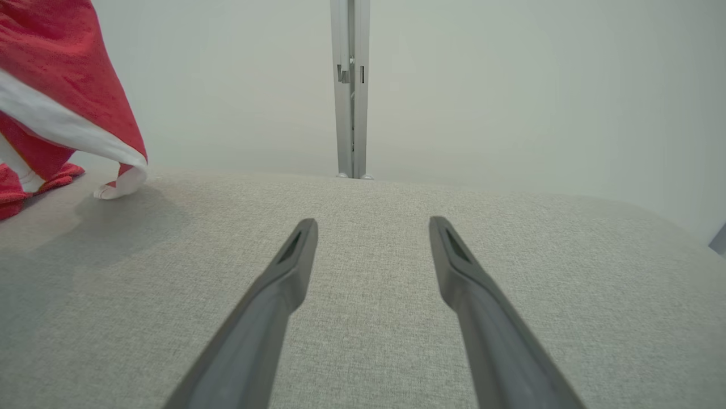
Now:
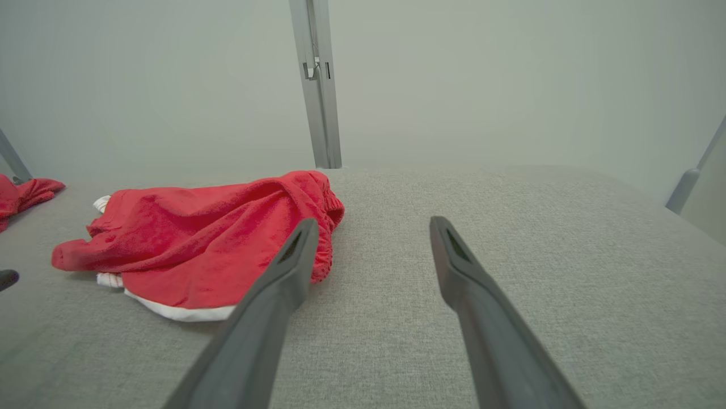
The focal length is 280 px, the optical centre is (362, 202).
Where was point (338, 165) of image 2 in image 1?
[361, 174]
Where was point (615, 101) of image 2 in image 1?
[667, 133]
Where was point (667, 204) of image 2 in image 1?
[710, 244]
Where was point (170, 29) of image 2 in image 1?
[205, 19]
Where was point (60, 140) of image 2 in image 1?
hidden
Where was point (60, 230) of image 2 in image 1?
[73, 221]
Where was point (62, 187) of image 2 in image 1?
[81, 172]
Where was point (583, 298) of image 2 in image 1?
[652, 373]
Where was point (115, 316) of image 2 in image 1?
[117, 334]
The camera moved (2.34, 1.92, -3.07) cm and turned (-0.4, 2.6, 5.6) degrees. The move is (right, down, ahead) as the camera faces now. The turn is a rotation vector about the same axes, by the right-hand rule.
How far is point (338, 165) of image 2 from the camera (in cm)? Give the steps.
In image 1: (361, 174)
Lens distortion: small
With the camera's turn undone = (361, 174) rotated by (0.4, -2.6, -5.6) degrees = (345, 173)
Parallax in y = 173 - 165 = 8 px, too small to triangulate
Estimated depth ~ 77.8 cm
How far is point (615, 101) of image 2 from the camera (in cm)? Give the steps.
In image 1: (667, 133)
Lens distortion: too large to triangulate
Estimated depth ~ 63.8 cm
